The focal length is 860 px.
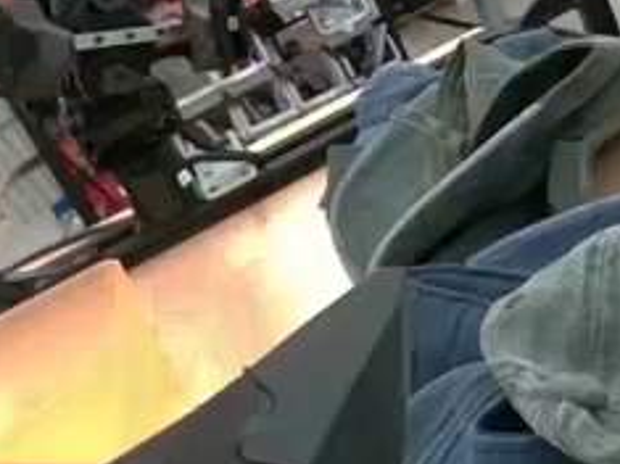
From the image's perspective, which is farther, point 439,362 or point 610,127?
point 610,127

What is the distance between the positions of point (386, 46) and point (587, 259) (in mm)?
2212

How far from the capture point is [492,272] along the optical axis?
0.40 meters

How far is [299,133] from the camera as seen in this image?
2.711 feet

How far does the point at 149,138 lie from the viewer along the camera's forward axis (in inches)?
29.32

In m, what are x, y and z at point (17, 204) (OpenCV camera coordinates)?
(-0.938, -0.099, 2.956)

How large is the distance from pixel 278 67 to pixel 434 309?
2.11 m

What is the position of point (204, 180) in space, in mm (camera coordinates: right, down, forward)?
(-93, -48, 799)

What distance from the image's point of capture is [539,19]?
773 millimetres

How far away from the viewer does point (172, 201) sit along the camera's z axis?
0.76m

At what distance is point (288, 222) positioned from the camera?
2.279 ft

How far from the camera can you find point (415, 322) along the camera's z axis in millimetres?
386

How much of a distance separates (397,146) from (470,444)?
12.82 inches

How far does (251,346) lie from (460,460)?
23.8 centimetres

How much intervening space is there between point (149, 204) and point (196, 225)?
0.04 metres

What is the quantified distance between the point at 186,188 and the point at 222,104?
5.465 feet

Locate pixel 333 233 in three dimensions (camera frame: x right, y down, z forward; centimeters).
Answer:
(1.7, 0.0, 55.1)

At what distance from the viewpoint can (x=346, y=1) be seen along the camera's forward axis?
2357 millimetres

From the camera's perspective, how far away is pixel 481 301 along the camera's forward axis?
0.39 metres
